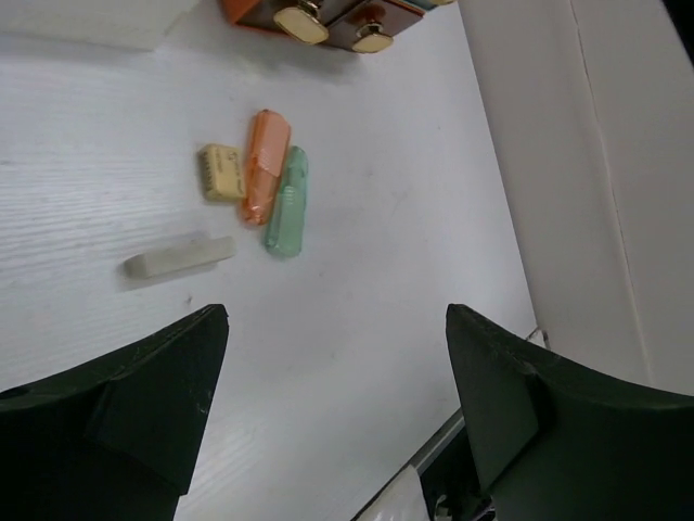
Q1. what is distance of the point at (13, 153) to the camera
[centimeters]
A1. 18.7 centimeters.

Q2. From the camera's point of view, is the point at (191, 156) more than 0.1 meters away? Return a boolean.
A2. True

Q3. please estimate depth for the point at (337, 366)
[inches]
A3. 12.5 inches.

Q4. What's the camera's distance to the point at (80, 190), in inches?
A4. 8.1 inches.

